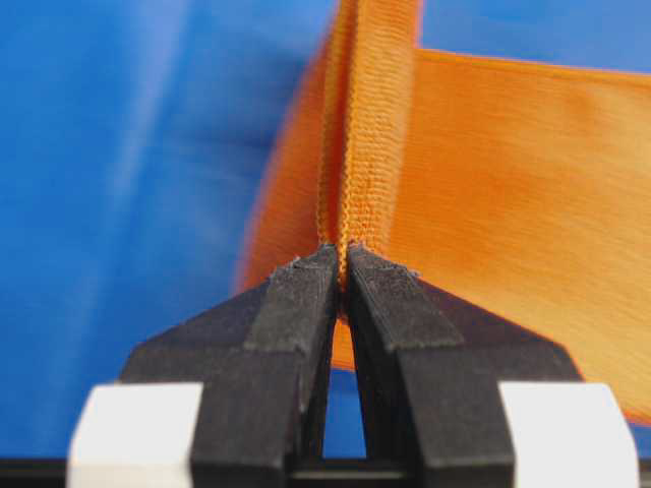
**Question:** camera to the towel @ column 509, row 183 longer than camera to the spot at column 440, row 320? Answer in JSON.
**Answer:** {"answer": true}

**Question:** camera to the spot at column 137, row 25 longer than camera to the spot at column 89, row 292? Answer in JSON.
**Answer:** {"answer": true}

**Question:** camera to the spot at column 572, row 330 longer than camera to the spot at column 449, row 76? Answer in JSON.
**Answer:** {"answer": false}

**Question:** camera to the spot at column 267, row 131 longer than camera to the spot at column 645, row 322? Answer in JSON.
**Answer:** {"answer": true}

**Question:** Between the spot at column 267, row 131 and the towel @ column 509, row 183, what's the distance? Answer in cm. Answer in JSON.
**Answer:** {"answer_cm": 10.4}

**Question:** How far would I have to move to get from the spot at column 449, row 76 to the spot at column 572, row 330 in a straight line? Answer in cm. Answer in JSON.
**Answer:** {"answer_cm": 11.3}

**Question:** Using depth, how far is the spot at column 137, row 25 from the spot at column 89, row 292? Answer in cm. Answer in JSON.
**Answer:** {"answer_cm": 13.3}

